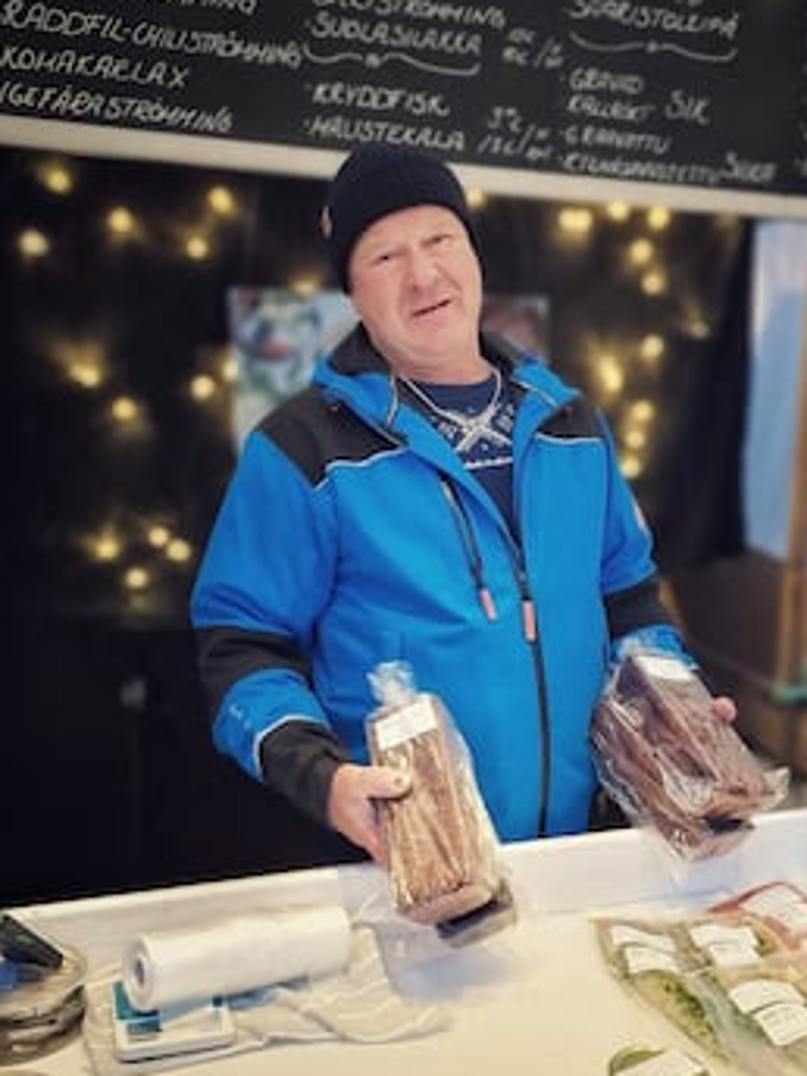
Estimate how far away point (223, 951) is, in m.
1.42
